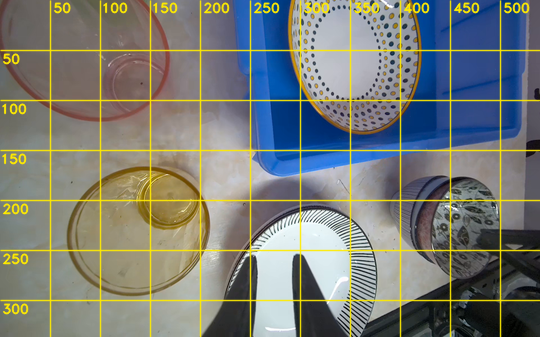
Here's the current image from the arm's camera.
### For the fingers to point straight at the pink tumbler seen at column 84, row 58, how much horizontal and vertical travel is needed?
0.181 m to the left / 0.089 m up

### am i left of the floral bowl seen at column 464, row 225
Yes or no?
yes

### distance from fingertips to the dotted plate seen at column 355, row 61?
0.273 m

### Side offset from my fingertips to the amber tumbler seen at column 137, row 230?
0.146 m to the left

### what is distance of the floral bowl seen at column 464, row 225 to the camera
0.285 m

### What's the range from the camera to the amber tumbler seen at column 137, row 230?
0.206 m

